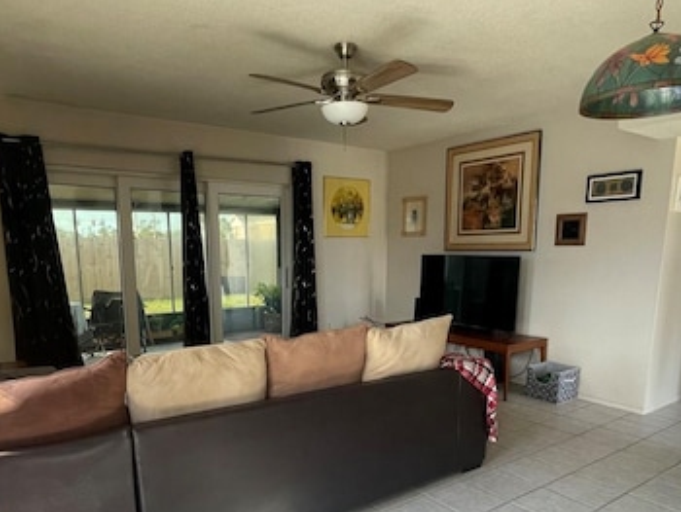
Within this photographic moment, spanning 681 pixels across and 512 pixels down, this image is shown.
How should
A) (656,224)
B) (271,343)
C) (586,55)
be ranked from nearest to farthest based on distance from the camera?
1. (271,343)
2. (586,55)
3. (656,224)

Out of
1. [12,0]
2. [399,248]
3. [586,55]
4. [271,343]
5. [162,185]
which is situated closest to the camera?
[271,343]

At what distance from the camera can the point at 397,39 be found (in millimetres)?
2970

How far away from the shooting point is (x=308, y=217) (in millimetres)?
5394

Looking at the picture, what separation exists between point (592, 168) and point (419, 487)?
2.92 m

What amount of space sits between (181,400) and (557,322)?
139 inches

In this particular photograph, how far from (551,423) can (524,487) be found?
3.73 ft

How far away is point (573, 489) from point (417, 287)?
10.7 feet

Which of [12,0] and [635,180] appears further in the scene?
[635,180]

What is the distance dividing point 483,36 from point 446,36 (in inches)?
7.6

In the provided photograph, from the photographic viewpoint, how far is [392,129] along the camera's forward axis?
16.5 feet

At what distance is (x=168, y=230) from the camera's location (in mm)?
4748

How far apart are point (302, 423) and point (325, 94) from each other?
1.98 meters

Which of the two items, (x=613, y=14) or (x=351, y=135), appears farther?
(x=351, y=135)

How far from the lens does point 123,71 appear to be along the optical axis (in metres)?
3.40

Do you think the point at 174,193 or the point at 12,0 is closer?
the point at 12,0

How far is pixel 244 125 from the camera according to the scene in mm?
4893

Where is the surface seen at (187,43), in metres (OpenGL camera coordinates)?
(-0.84, 1.13, -2.98)

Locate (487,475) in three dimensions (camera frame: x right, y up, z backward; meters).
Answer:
(0.83, -1.25, -2.69)

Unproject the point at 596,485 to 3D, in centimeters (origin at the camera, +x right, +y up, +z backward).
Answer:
(139, -125, -259)

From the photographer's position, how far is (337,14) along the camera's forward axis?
105 inches

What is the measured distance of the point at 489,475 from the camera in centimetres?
269

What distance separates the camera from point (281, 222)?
17.9ft
